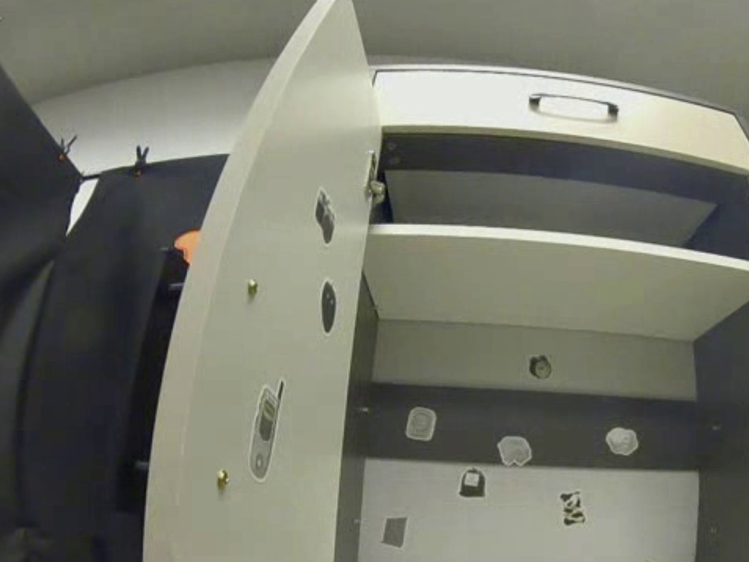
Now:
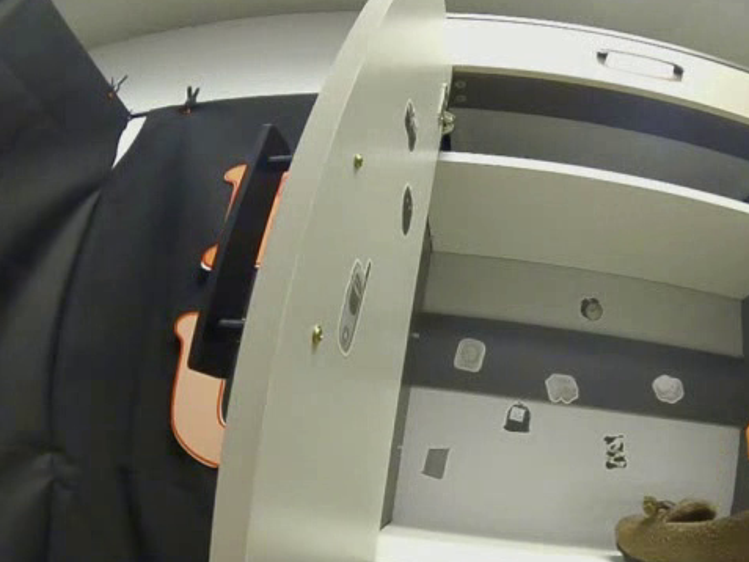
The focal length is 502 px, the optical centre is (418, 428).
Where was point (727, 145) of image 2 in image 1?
[666, 185]
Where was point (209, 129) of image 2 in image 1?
[161, 192]
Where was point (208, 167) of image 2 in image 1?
[160, 232]
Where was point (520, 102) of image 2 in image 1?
[453, 160]
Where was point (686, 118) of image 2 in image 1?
[622, 161]
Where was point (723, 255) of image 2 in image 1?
[668, 300]
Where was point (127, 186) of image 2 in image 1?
[82, 254]
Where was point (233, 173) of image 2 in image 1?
[184, 240]
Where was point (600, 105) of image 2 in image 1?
[533, 157]
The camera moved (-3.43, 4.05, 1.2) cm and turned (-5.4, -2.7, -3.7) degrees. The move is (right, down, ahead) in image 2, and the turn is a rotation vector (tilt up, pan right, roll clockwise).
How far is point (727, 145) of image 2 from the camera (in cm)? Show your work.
In image 1: (666, 185)
Lens distortion: too large to triangulate
Depth by eye ≈ 48.0 cm
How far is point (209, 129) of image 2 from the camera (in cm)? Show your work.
In image 1: (161, 192)
Lens distortion: too large to triangulate
Depth by eye ≈ 91.7 cm
